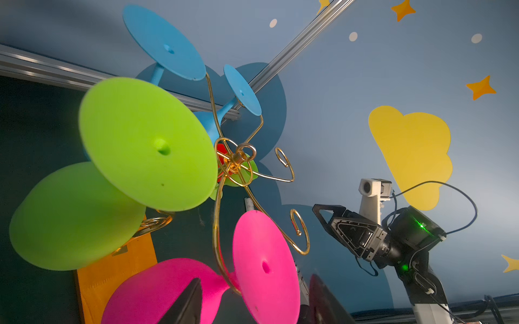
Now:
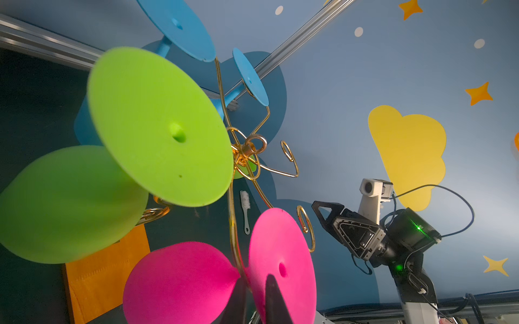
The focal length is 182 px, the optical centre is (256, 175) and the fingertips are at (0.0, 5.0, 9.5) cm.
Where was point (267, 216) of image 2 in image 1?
[245, 218]
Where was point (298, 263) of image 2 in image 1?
[280, 260]
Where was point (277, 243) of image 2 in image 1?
[258, 243]
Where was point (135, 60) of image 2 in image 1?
[124, 90]
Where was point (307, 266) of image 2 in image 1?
[288, 263]
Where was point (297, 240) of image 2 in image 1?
[277, 239]
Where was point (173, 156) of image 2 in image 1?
[157, 167]
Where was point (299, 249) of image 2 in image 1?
[280, 247]
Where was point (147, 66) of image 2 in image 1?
[134, 94]
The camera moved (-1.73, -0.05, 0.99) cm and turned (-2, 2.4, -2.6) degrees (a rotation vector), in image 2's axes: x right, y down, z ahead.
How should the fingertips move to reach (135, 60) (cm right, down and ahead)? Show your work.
Same point in image 1: (124, 90)
Lens distortion: small
Corrected for the turn = (124, 90) rotated by (2, -2.4, 2.6) degrees = (114, 73)
Parallax in x = 114 − 135 = -21 px
Pixels from centre = 114 − 256 = -142 px
Depth = (focal length × move right − pixels from centre × move ahead) / parallax = (182 × (-1.73) − (-142) × 0.99) / (-21) = (-314.86 − (-140.58)) / (-21) = -174.28 / (-21) = 8.3 cm
Right of the camera ≈ -5.5 cm
Down from the camera ≈ -4.9 cm
Offset = (right, down, depth) − fingertips = (-5.5, -4.9, 8.3) − (0.0, 5.0, 9.5) = (-5.5, -9.9, -1.2) cm
Between the fingers? no
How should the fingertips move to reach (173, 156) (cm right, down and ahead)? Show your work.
Same point in image 1: (157, 167)
Lens distortion: small
Corrected for the turn = (157, 167) rotated by (2, -2.4, 2.6) degrees = (147, 156)
Parallax in x = 147 − 173 = -26 px
Pixels from centre = 147 − 256 = -109 px
Depth = (focal length × move right − pixels from centre × move ahead) / parallax = (182 × (-1.73) − (-109) × 0.99) / (-26) = (-314.86 − (-107.91)) / (-26) = -206.95 / (-26) = 8.0 cm
Right of the camera = (x − centre x) × depth / focal length = (173 − 256) × 8.0 / 182 = -3.6 cm
Down from the camera = (y − centre y) × depth / focal length = (156 − 175) × 8.0 / 182 = -0.8 cm
Offset = (right, down, depth) − fingertips = (-3.6, -0.8, 8.0) − (0.0, 5.0, 9.5) = (-3.6, -5.8, -1.5) cm
Between the fingers? no
